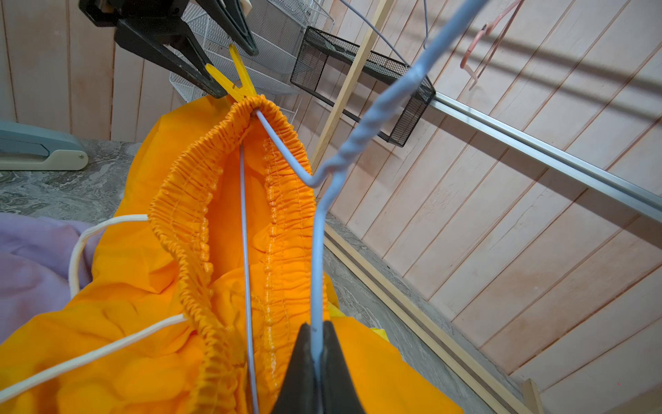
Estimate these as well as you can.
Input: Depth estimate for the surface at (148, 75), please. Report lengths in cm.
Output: 53.9
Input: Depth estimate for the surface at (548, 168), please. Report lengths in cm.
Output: 45.4
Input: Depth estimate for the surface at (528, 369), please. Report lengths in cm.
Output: 48.6
